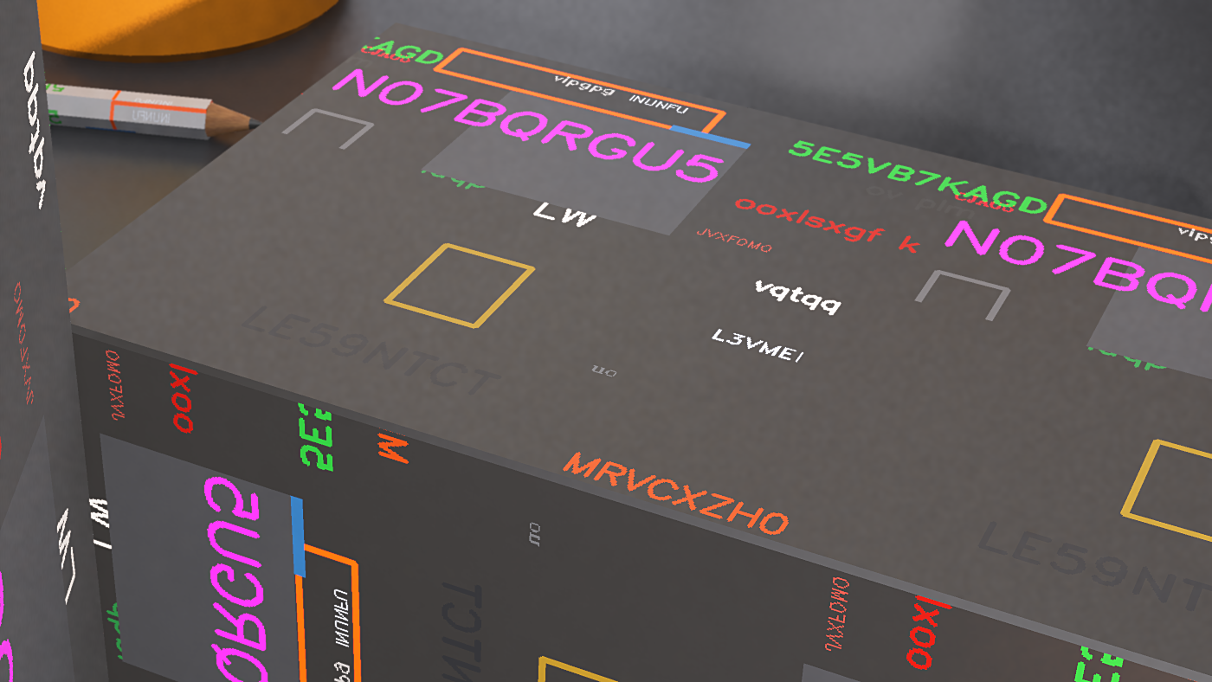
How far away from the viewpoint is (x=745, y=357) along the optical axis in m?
0.311

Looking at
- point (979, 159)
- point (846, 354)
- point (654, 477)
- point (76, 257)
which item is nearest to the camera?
point (654, 477)

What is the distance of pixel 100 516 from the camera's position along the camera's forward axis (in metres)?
0.327

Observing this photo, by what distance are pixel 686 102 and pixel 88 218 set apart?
181 millimetres

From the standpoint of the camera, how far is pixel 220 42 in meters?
0.567

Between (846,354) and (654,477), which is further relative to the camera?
(846,354)

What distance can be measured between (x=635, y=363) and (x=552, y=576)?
0.033 m

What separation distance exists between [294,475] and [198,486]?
18 millimetres

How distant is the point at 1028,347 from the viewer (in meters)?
0.316

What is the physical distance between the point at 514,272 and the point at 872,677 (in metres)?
0.084

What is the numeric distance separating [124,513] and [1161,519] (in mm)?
145

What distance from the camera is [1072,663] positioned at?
10.46 inches

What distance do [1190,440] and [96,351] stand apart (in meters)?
0.148

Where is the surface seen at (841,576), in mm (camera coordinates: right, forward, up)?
(29, 274, -29)

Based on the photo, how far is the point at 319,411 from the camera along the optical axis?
0.298m

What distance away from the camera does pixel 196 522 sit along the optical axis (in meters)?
0.319

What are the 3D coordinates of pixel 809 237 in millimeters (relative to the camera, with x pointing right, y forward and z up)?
(31, 339, 16)

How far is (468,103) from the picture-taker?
1.220 ft

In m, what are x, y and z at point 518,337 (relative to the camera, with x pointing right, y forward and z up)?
(-0.012, 0.313, 0.000)

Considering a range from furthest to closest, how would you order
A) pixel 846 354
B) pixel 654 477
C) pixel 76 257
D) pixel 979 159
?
pixel 979 159
pixel 76 257
pixel 846 354
pixel 654 477

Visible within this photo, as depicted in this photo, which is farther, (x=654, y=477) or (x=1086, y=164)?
(x=1086, y=164)

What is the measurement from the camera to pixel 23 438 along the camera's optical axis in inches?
11.21
